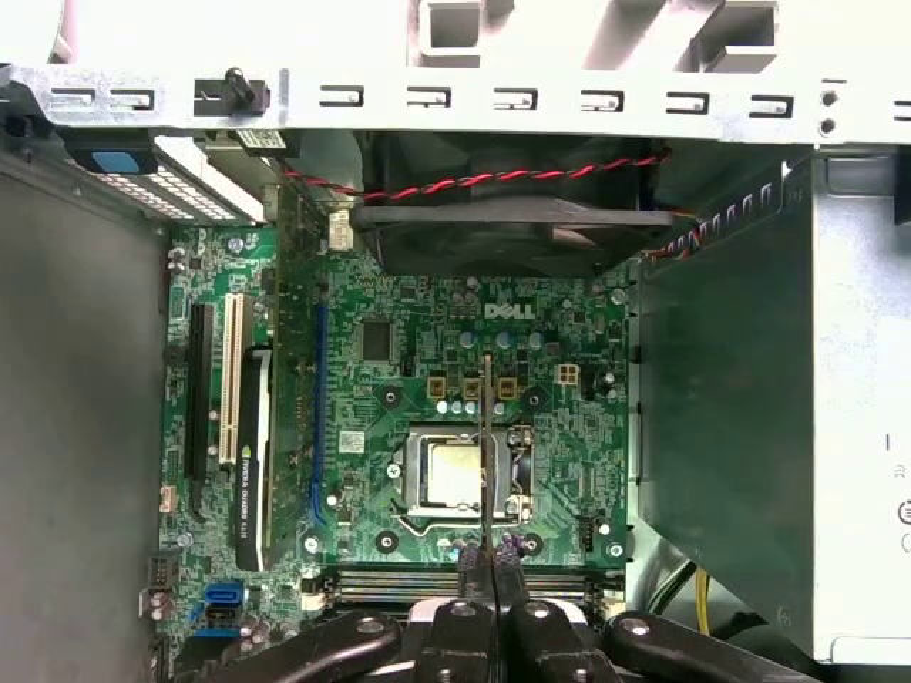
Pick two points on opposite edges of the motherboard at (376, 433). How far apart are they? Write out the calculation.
True size ≈ 24.4 cm
Edge pixels: (165, 431), (627, 436)
Apparent size = √((627 − 165)² + (436 − 431)²) = 462 px
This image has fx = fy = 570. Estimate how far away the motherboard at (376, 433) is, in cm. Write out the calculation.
Depth = focal length × true size / apparent size = 570 × 24.4 / 462 = 30.1 cm
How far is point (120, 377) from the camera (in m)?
0.265
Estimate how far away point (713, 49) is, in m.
0.300
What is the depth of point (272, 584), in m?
0.292
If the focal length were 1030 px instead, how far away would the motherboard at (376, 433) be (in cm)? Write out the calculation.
Depth = focal length × true size / apparent size = 1030 × 24.4 / 462 = 54.4 cm
